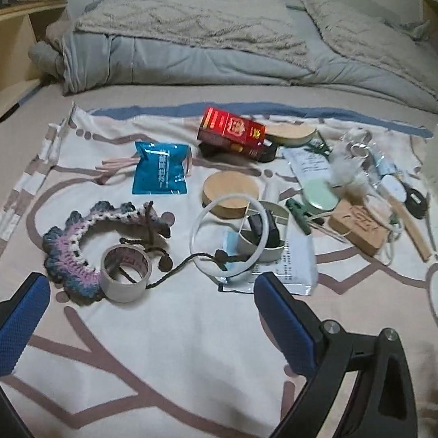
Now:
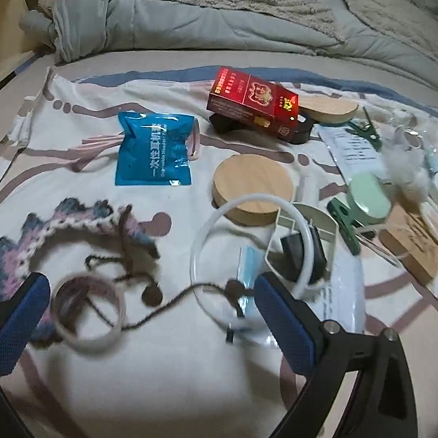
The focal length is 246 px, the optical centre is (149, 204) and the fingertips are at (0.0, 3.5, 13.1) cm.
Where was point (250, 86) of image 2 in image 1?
[228, 121]
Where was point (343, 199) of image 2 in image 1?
[298, 198]
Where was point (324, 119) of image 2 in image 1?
[287, 142]
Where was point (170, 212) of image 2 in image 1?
[173, 211]
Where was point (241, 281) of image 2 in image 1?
[224, 251]
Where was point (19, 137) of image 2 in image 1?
[49, 157]
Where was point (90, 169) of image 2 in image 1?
[111, 183]
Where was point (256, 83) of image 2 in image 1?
[233, 118]
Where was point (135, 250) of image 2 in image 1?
[155, 231]
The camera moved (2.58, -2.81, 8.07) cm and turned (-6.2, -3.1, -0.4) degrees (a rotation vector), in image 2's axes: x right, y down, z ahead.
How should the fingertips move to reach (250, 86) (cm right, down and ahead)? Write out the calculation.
Match in image 1: (228, 121)
Lens distortion: too large to triangulate
Estimated depth ≈ 20.7 cm
Right of the camera ≈ 9.9 cm
Down from the camera ≈ -11.7 cm
From the fingertips = (right, down, depth) − fingertips = (9.9, -11.7, 20.7) − (0.0, 3.5, 13.1) = (9.9, -15.2, 7.6) cm
If I closed now, would that point be between the fingertips? no
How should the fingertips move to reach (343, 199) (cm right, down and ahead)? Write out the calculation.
Match in image 1: (298, 198)
Lens distortion: noticeable, but triangulation still works here
Without the rotation = (298, 198) rotated by (6.2, 3.1, 0.4) degrees = (318, 172)
Disparity in y = 172 − 199 = -27 px
Pixels from centre = 172 − 204 = -32 px
Depth = (focal length × move down − pixels from centre × move ahead) / disparity = (246 × (-2.81) − (-32) × 8.07) / (-27) = (-691.26 − (-258.24)) / (-27) = -433.02 / (-27) = 16.0 cm
Right of the camera ≈ 16.3 cm
Down from the camera ≈ -0.5 cm
From the fingertips = (right, down, depth) − fingertips = (16.3, -0.5, 16.0) − (0.0, 3.5, 13.1) = (16.3, -4.0, 2.9) cm
If I closed now, would that point be between the fingertips? no
